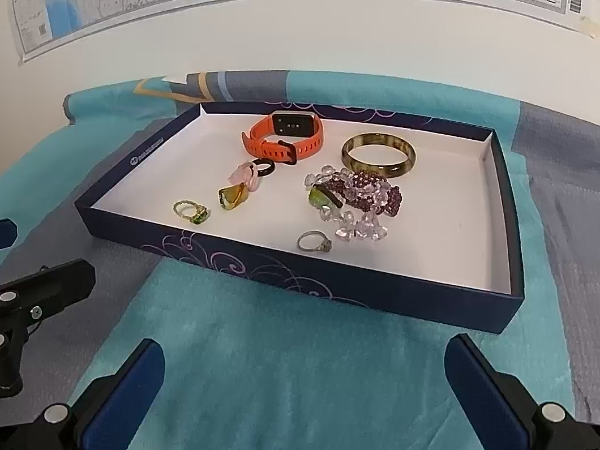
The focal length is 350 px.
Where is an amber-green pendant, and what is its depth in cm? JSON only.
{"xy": [232, 197], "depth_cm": 24.3}
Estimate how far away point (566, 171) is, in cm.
27.9
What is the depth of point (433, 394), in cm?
14.0
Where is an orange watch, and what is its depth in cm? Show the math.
Location: (279, 123)
Opposite edges: (241, 138), (322, 138)
Span in the image = 322 − 241 = 81 px
Real span ≈ 7.0 cm
Distance = focal length × real span ÷ span in the image = 350 × 7.0 ÷ 81 = 30.2 cm
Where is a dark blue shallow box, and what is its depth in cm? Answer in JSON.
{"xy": [449, 263], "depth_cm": 19.5}
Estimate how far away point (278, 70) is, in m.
0.364
